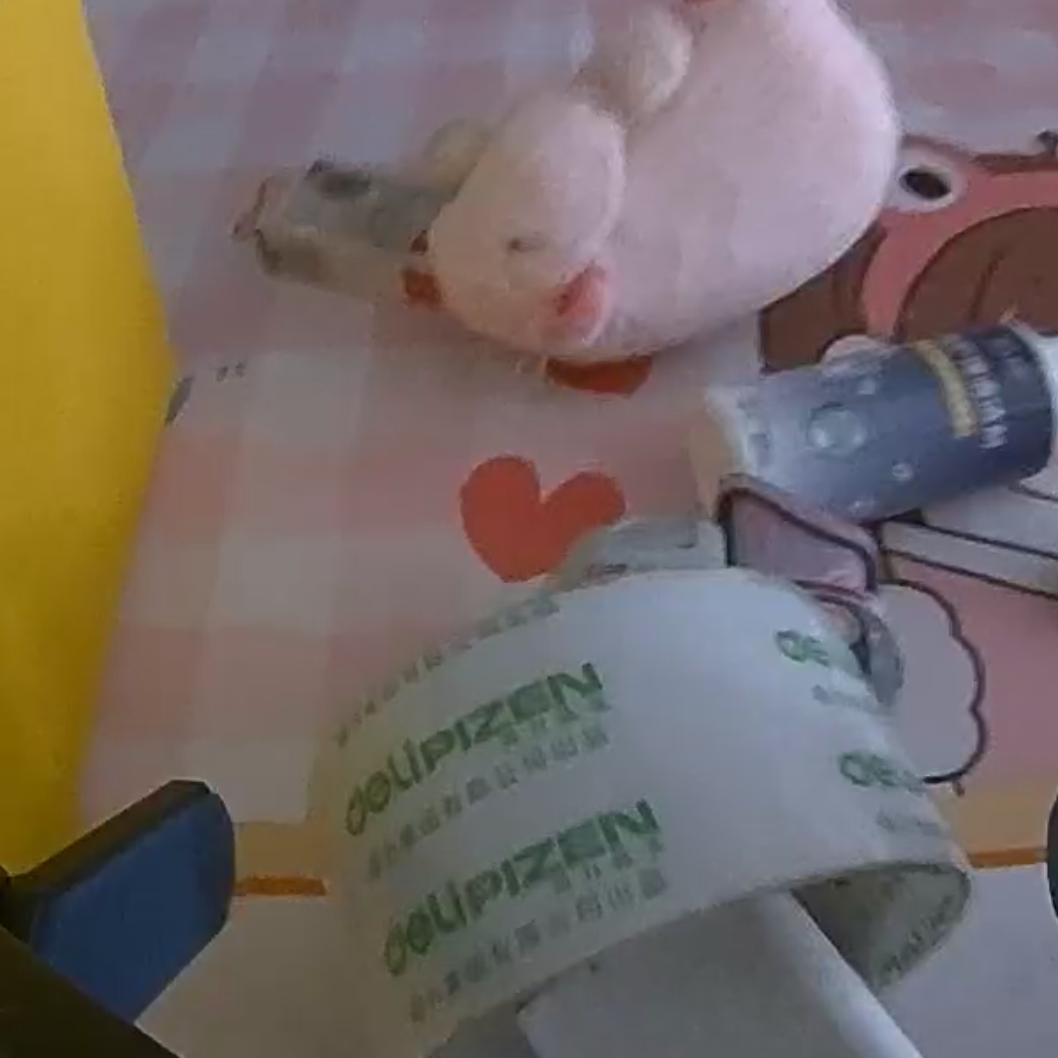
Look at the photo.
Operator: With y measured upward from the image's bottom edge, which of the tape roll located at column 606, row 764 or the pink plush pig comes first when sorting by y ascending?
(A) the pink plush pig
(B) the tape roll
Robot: B
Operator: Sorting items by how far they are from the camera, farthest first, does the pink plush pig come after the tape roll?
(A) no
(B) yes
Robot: A
